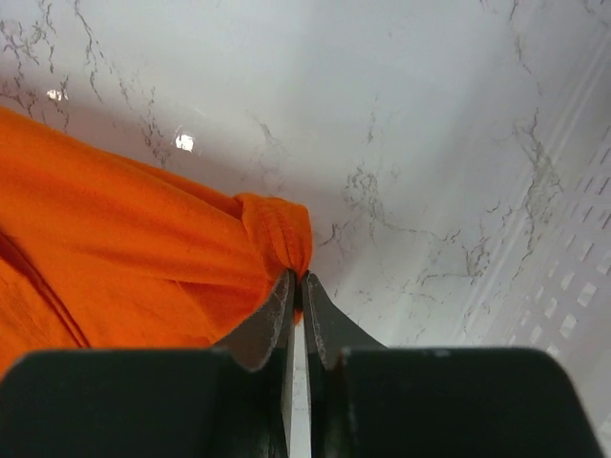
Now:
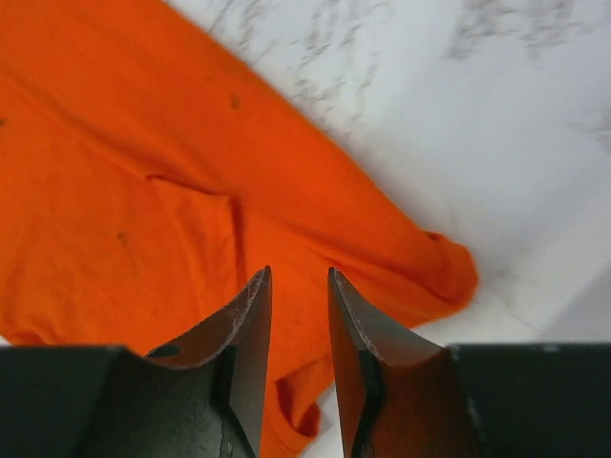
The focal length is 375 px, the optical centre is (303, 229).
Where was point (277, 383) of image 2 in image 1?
hidden
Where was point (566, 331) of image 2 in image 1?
[458, 218]
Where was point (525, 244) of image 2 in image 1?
[366, 126]
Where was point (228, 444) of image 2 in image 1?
on the gripper
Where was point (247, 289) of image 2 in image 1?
on the gripper
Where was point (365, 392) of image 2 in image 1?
on the gripper
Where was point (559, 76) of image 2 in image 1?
out of view
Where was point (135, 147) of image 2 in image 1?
out of view
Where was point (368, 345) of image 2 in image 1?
on the gripper
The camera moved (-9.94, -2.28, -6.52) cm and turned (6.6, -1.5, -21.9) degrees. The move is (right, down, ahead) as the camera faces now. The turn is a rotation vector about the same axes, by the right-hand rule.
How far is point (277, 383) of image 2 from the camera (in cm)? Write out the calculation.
In image 1: hidden, so can't triangulate
Depth ≈ 27.7 cm
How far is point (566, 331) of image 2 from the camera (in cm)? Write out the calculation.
In image 1: (458, 218)
Lens distortion: small
With the camera's turn undone = (458, 218) rotated by (-6.6, 1.5, 21.9) degrees = (456, 322)
Disparity in x = 456 - 566 = -110 px
Pixels from centre = 456 - 303 = 153 px
Depth = (focal length · move right - pixels from centre · move ahead) / disparity = (375 · (-9.94) - 153 · (-6.52)) / (-110) = (-3727.5 - (-997.56)) / (-110) = -2729.94 / (-110) = 24.8 cm
